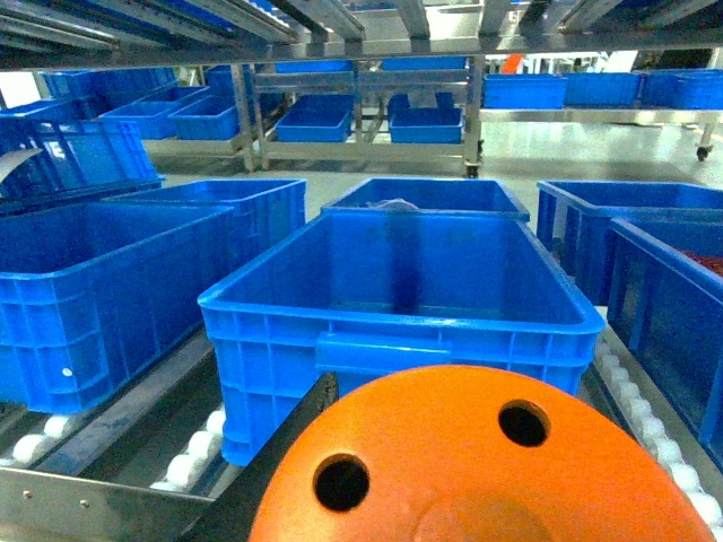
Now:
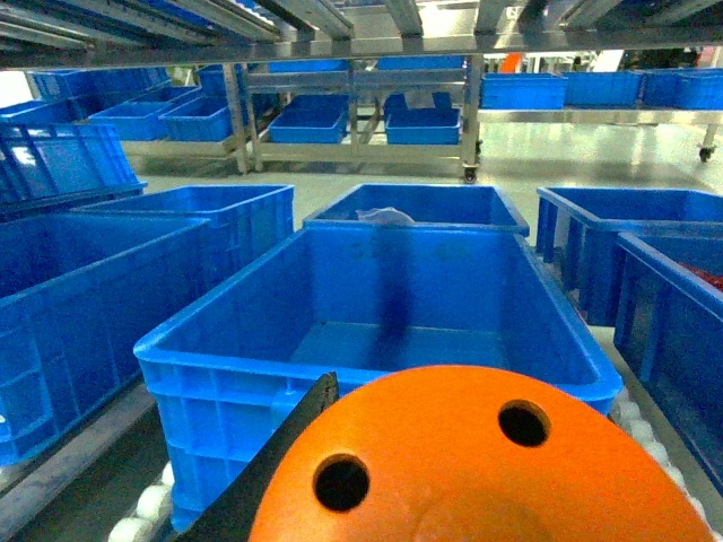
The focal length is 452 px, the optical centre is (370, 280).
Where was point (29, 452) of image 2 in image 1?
[90, 404]
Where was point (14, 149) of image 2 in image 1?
[46, 143]
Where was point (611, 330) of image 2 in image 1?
[605, 308]
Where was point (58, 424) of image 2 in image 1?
[112, 381]
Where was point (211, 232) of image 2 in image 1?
[235, 219]
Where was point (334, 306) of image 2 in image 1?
[350, 287]
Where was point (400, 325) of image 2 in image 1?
[410, 304]
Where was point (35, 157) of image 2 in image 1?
[65, 151]
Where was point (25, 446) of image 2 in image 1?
[87, 398]
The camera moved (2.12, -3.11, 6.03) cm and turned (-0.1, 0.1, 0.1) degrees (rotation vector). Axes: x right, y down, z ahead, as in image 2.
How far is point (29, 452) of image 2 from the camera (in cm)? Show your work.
Match in image 1: (90, 404)
Lens distortion: small
Corrected for the turn = (90, 404) rotated by (0.1, -0.1, -0.1) degrees = (89, 404)
Shift in x = 89 - 29 = 60 px
Pixels from centre = 89 - 370 = -281 px
Depth = (focal length × move right - pixels from centre × move ahead) / shift = (452 × 2.12 - (-281) × 6.03) / 60 = (958.24 - (-1694.43)) / 60 = 2652.67 / 60 = 44.2 cm
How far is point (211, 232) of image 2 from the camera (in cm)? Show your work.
Match in image 1: (235, 219)
Lens distortion: small
Corrected for the turn = (235, 219) rotated by (0.1, -0.1, -0.1) degrees = (234, 218)
Shift in x = 234 - 211 = 23 px
Pixels from centre = 234 - 370 = -136 px
Depth = (focal length × move right - pixels from centre × move ahead) / shift = (452 × 2.12 - (-136) × 6.03) / 23 = (958.24 - (-820.08)) / 23 = 1778.32 / 23 = 77.3 cm
